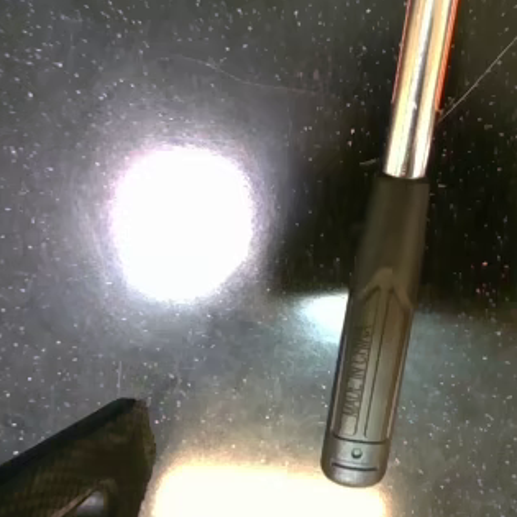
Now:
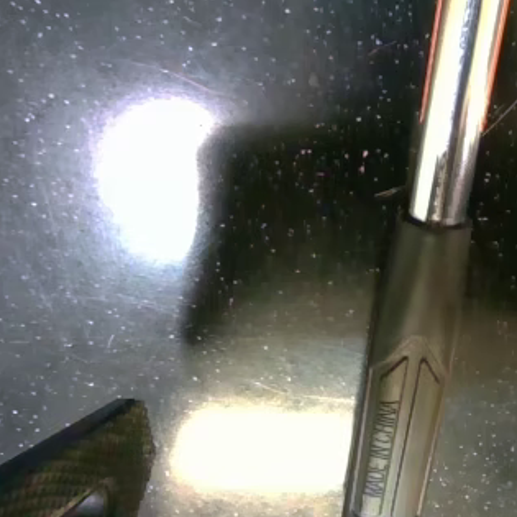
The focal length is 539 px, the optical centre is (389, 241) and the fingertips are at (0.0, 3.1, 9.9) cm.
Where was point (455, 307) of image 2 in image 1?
[418, 249]
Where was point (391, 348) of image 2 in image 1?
[367, 281]
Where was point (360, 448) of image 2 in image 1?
[340, 373]
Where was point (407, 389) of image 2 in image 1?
[379, 315]
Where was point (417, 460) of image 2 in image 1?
[387, 383]
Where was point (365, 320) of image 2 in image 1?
[347, 266]
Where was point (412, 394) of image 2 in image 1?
[383, 320]
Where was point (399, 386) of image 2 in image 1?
[373, 312]
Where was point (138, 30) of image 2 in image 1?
[190, 34]
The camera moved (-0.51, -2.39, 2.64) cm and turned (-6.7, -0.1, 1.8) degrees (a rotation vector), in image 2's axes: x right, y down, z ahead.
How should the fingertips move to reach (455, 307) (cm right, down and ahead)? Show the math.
In image 1: (418, 249)
Lens distortion: small
Corrected for the turn = (418, 249) rotated by (6.7, 0.1, -1.8) degrees = (418, 185)
Disparity in y = 185 - 307 = -122 px
Pixels from centre = 185 - 241 = -56 px
Depth = (focal length · move down - pixels from centre · move ahead) / disparity = (539 · (-2.39) - (-56) · 2.64) / (-122) = (-1288.21 - (-147.84)) / (-122) = -1140.37 / (-122) = 9.3 cm
Right of the camera = (x - centre x) · depth / focal length = (455 - 389) · 9.3 / 539 = 1.1 cm
Down from the camera = (y - centre y) · depth / focal length = (307 - 241) · 9.3 / 539 = 1.1 cm
From the fingertips = (right, down, depth) - fingertips = (1.1, 1.1, 9.3) - (0.0, 3.1, 9.9) = (1.1, -2.0, -0.6) cm
Is that point where the fingertips would close? no
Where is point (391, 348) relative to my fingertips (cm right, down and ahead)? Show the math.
In image 1: (367, 281)
Lens distortion: small
Corrected for the turn = (367, 281) rotated by (6.7, 0.1, -1.8) degrees = (368, 219)
Disparity in y = 219 - 348 = -129 px
Pixels from centre = 219 - 241 = -22 px
Depth = (focal length · move down - pixels from centre · move ahead) / disparity = (539 · (-2.39) - (-22) · 2.64) / (-129) = (-1288.21 - (-58.08)) / (-129) = -1230.13 / (-129) = 9.5 cm
Right of the camera = (x - centre x) · depth / focal length = (391 - 389) · 9.5 / 539 = 0.0 cm
Down from the camera = (y - centre y) · depth / focal length = (348 - 241) · 9.5 / 539 = 1.9 cm
From the fingertips = (right, down, depth) - fingertips = (0.0, 1.9, 9.5) - (0.0, 3.1, 9.9) = (0.0, -1.2, -0.4) cm
Is that point where the fingertips would close? maybe
